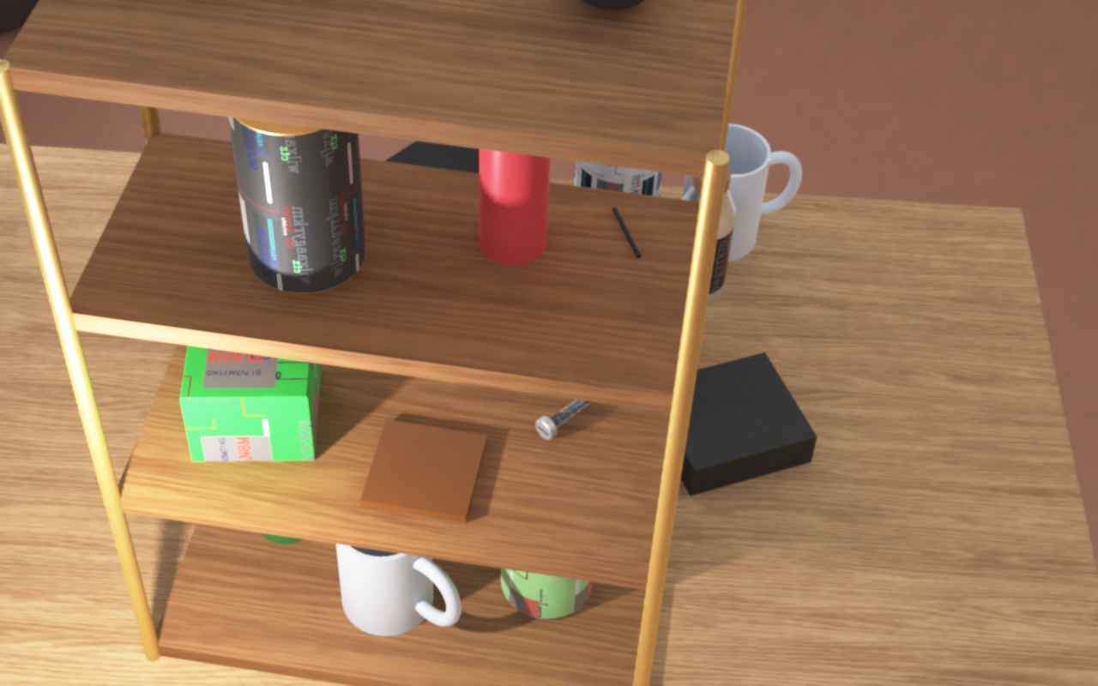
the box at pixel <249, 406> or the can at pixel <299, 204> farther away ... the box
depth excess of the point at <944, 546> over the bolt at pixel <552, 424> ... 18.5 centimeters
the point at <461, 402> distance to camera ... 107.6 centimeters
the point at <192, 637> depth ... 114.0 centimeters
